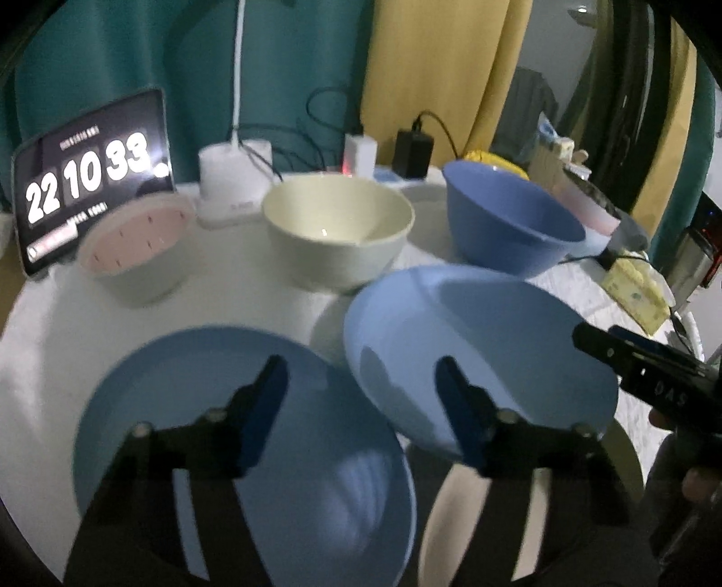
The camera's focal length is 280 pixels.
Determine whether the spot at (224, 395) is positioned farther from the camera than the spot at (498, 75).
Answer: no
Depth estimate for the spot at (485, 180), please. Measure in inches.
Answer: 11.4 inches
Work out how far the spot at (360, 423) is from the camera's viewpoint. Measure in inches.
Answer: 5.4 inches
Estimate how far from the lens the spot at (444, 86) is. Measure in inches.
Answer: 11.9 inches
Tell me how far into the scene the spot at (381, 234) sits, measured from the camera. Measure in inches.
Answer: 9.8 inches
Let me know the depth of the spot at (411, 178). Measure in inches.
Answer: 14.1 inches
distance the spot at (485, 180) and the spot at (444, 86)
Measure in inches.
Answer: 6.3 inches
